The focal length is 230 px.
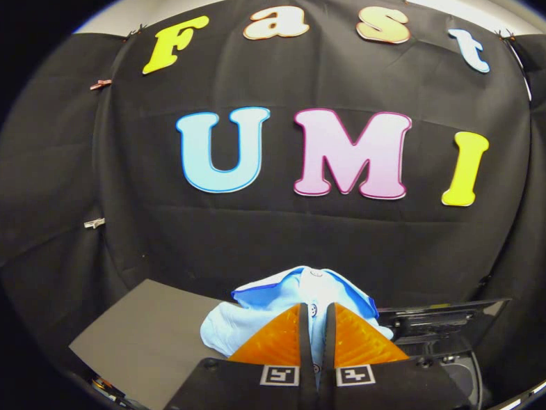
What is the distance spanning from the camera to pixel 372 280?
74.0 centimetres

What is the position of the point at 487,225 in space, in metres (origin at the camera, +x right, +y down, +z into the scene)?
(0.790, 0.078, 0.570)

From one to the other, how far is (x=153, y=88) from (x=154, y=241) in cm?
73.5

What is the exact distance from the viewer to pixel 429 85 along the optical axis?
0.529 metres

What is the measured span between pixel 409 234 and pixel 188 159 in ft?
2.704

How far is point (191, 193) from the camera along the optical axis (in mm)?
795

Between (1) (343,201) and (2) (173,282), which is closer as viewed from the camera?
(1) (343,201)

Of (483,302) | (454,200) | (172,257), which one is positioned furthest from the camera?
(172,257)

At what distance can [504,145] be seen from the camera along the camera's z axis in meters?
0.480

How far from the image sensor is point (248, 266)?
0.833 m

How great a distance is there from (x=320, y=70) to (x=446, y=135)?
47.9 cm

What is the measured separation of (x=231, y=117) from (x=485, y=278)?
1249mm

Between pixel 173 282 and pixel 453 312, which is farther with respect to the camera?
pixel 173 282

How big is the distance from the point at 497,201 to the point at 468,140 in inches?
11.76

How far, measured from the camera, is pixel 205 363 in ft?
0.215

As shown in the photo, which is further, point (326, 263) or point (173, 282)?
point (173, 282)

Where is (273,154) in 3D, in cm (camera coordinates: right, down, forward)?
(-0.4, -18.3, 70.6)

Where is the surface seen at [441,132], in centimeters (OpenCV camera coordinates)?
(53.0, -28.6, 56.0)

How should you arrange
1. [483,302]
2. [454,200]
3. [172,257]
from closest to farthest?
1. [483,302]
2. [454,200]
3. [172,257]

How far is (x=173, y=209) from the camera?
2.733 ft

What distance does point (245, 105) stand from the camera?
678 mm

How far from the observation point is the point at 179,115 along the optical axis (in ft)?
2.365

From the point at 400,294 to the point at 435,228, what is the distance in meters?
0.336
